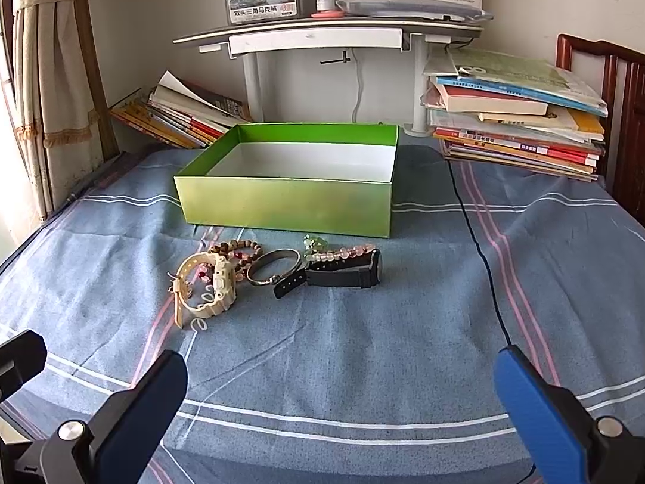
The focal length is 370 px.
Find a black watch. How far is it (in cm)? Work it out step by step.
Location: (352, 271)
Endpoints: (274, 289), (380, 266)
Apparent size = √((380 − 274)² + (289 − 266)²) = 108 px
Actual size ≈ 10.6 cm
Distance = focal length × actual size / apparent size = 370 × 10.6 / 108 = 36.3 cm
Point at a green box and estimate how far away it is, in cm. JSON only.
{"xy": [239, 185], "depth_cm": 42.0}
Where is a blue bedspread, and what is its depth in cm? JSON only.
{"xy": [339, 416], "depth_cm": 25.4}
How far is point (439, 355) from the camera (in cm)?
29.5
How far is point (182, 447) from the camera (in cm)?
23.2
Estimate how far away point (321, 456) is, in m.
0.228
